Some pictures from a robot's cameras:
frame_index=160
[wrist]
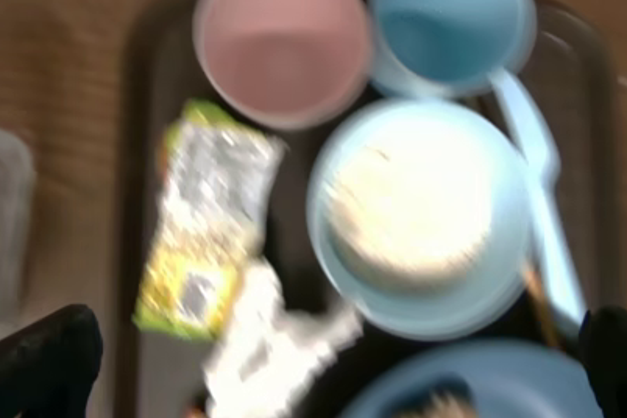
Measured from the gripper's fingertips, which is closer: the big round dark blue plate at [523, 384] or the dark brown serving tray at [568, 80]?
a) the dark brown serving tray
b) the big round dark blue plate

b

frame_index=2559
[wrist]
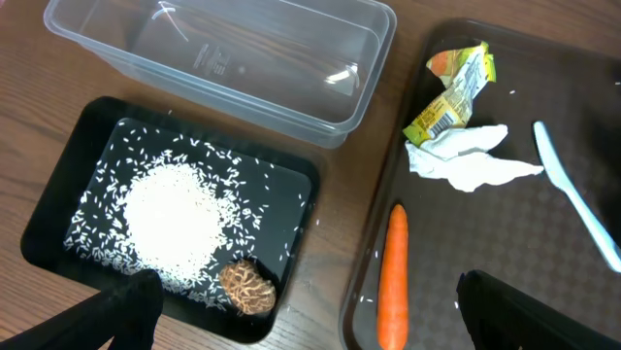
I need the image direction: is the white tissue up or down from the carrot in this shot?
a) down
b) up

b

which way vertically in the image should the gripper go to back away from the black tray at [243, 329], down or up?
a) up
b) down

a

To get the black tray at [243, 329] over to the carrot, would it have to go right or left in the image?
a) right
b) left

a

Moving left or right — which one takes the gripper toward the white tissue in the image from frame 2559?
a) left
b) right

b

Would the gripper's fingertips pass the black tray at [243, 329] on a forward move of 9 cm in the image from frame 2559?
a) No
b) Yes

a

